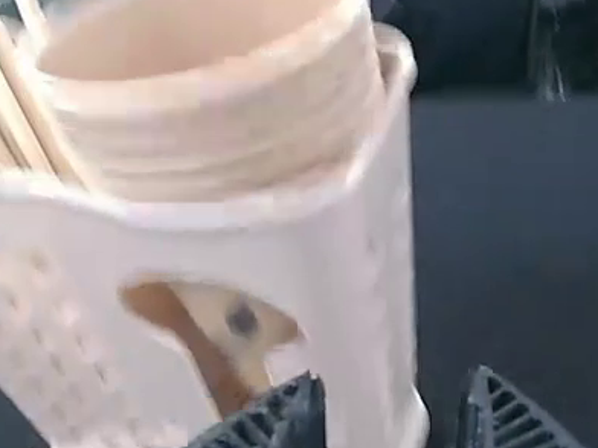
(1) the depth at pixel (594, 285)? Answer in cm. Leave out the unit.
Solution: 28.6
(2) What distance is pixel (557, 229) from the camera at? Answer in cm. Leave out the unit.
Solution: 31.1
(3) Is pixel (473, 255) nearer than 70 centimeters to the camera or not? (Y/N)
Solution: Y
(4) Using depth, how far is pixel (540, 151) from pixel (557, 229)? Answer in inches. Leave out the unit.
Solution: 2.2
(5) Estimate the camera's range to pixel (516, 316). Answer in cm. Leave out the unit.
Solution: 28.2
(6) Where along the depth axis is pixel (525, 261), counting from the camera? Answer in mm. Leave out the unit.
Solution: 301
